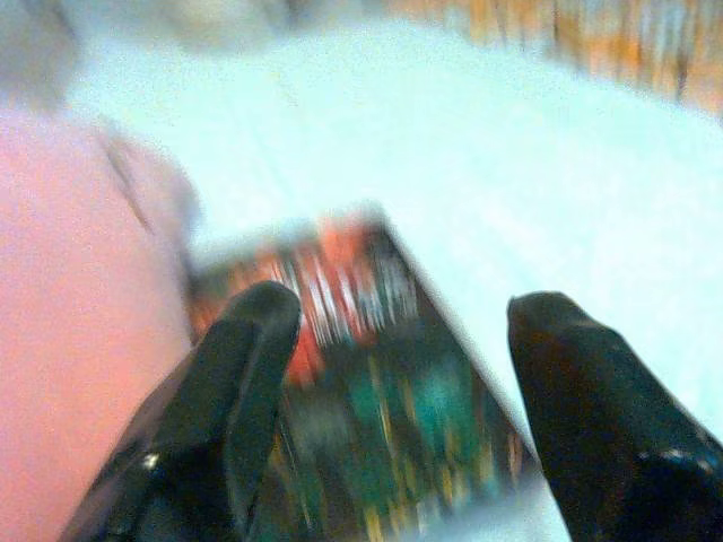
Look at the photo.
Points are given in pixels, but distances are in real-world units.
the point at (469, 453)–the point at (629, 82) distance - 50 centimetres
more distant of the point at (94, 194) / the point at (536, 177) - the point at (536, 177)
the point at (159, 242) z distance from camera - 25 centimetres
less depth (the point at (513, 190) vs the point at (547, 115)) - the point at (513, 190)
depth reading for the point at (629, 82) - 52 centimetres
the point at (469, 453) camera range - 21 centimetres
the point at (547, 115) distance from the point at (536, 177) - 13 centimetres
